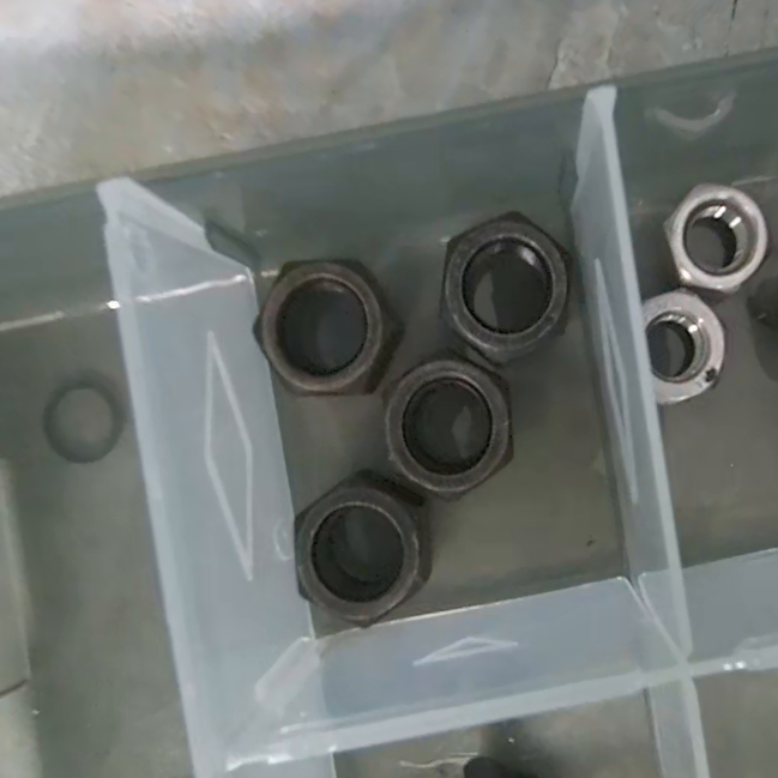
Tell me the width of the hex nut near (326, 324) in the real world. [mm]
About 26 mm
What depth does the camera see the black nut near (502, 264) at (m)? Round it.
About 0.15 m
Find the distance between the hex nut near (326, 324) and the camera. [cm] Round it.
About 15 cm
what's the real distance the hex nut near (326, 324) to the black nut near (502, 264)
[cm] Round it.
About 3 cm
